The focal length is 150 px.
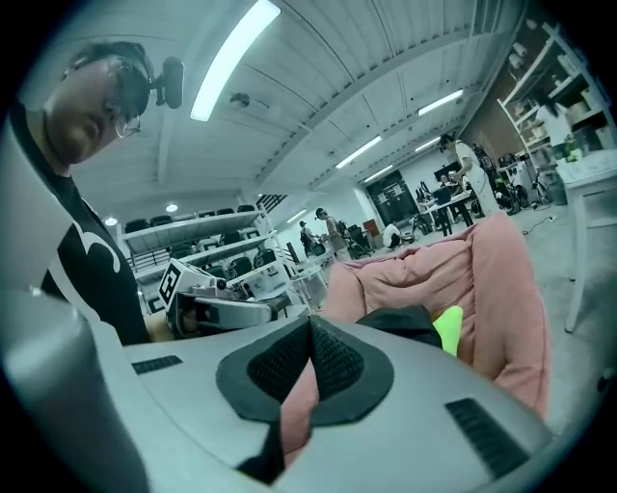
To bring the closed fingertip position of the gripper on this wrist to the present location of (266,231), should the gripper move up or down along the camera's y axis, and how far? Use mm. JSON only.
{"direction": "up", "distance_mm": 290}

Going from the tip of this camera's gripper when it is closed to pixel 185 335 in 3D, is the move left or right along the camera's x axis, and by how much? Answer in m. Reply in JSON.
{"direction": "left", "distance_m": 0.163}

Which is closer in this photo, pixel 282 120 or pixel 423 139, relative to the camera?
pixel 282 120

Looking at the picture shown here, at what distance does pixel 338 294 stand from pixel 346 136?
3586 mm

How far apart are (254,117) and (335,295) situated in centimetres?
244.8

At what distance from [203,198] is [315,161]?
2743mm

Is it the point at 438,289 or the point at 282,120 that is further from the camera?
the point at 282,120

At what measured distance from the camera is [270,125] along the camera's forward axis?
1876mm

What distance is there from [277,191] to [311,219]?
1.941 meters

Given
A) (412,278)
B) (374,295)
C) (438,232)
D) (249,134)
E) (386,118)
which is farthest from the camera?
(438,232)

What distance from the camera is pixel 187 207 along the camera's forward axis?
2.249 meters

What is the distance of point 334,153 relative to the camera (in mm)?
3344

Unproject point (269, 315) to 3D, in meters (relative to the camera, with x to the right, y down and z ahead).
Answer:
(-0.046, 0.080, 0.152)

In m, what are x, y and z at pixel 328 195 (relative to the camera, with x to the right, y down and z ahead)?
(0.650, -1.743, 4.974)

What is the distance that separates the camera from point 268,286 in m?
2.226

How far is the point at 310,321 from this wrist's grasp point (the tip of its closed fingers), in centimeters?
1.1

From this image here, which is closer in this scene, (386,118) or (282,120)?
(282,120)

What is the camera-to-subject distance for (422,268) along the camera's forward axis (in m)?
0.352

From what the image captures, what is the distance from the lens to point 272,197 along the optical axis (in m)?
5.497

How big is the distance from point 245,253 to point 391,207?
17.212 ft

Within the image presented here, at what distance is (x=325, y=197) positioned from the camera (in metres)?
5.019

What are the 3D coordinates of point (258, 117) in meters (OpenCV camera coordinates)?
(-0.739, -1.846, 1.644)

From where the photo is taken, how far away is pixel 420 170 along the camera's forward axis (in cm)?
443.9

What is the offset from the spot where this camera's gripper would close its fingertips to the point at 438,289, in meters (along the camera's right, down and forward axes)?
(0.354, 0.067, 0.203)

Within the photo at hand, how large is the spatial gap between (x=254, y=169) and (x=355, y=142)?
8.400 feet

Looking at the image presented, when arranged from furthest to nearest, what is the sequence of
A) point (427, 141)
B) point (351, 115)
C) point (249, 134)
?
point (427, 141) → point (351, 115) → point (249, 134)

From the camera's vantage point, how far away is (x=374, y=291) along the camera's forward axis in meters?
0.470
